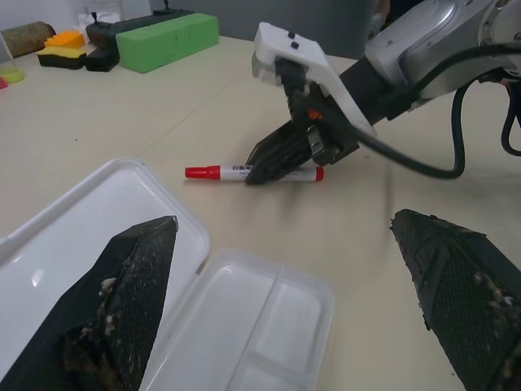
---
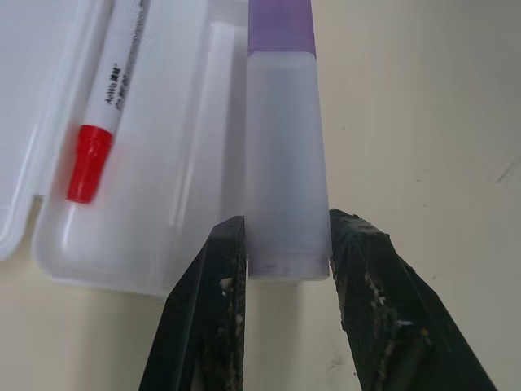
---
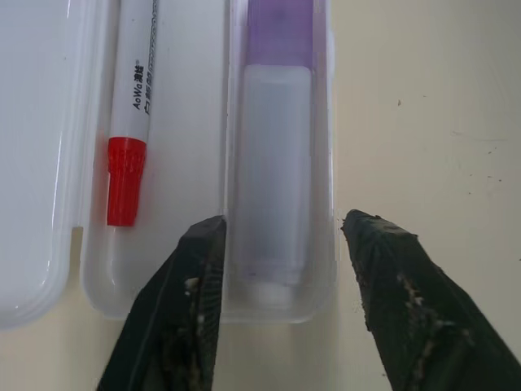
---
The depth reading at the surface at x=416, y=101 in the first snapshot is 23.2 centimetres.
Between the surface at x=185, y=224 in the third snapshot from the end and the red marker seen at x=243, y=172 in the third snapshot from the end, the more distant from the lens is the red marker seen at x=243, y=172 in the third snapshot from the end.
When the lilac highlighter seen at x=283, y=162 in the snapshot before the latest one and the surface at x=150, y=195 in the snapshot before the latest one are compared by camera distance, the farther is the surface at x=150, y=195 in the snapshot before the latest one.
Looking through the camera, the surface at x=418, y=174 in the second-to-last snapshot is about 15.6 centimetres away.
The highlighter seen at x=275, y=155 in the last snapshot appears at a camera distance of 12.6 centimetres.
